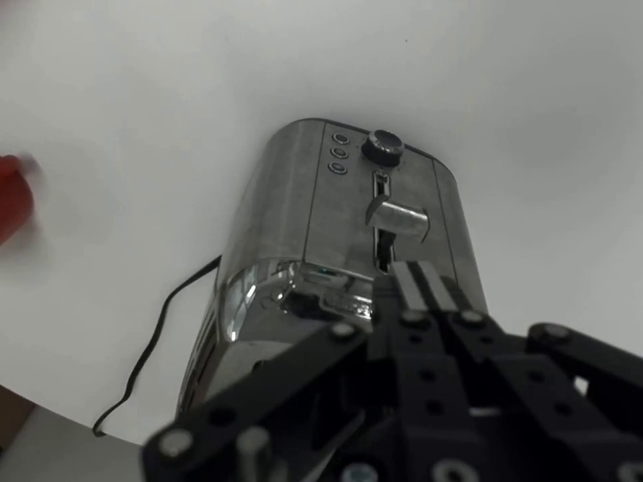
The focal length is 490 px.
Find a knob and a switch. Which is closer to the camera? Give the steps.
Knob: pixel (383, 148), depth ≈ 31.1 cm
Switch: pixel (400, 219), depth ≈ 25.3 cm
Depths: 25.3 < 31.1
Answer: switch
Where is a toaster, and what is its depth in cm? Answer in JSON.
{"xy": [333, 233], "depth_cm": 24.7}
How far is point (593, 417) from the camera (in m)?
0.087
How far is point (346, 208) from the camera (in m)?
0.268
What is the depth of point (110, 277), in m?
0.455
